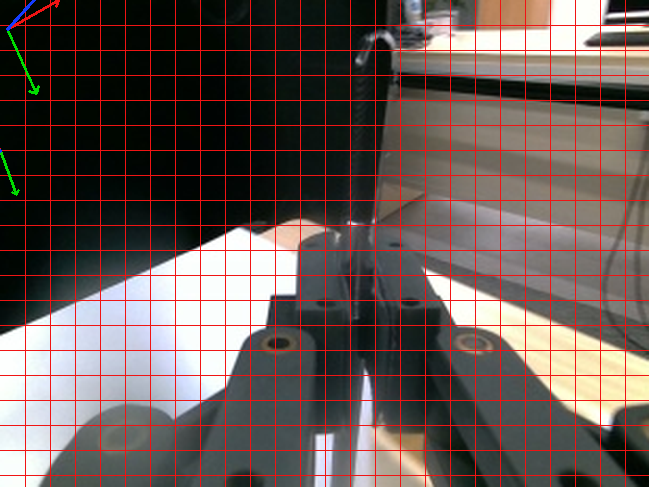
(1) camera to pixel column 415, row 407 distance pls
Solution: Close to 0.082 m.
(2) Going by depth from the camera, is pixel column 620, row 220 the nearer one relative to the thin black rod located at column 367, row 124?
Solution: nope
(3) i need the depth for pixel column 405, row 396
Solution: Looks like 0.081 m.
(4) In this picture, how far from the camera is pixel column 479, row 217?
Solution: The camera is 2.024 m from pixel column 479, row 217.
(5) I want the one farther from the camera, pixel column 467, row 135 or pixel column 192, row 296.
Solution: Looks like pixel column 467, row 135.
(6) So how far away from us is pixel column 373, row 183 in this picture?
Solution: It's about 0.087 m away.
